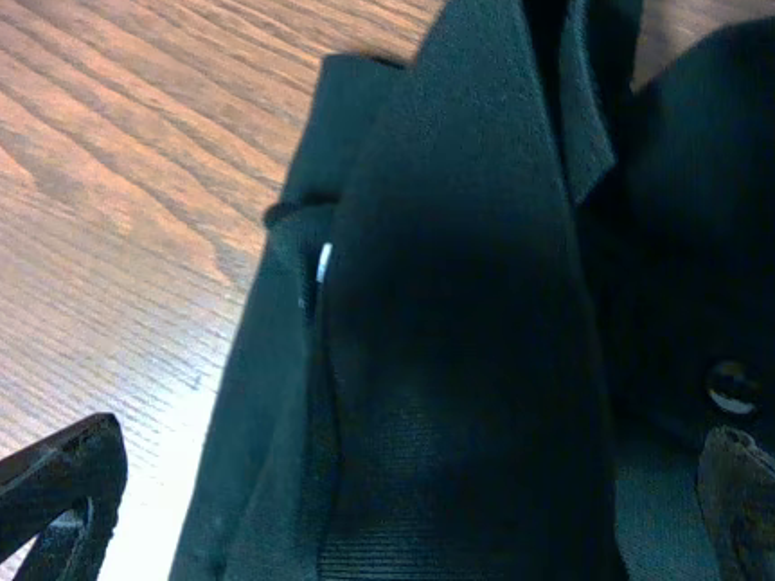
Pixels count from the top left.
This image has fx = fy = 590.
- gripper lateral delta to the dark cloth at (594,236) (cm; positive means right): 5.3
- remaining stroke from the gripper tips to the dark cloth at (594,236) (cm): 8.7
